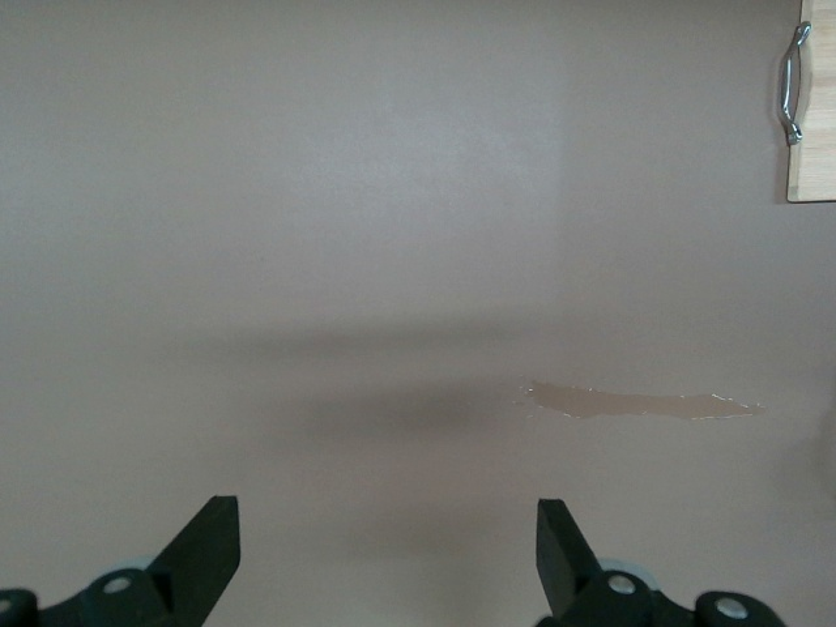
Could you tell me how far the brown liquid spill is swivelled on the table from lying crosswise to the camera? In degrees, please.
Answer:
5
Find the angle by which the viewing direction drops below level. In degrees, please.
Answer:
80
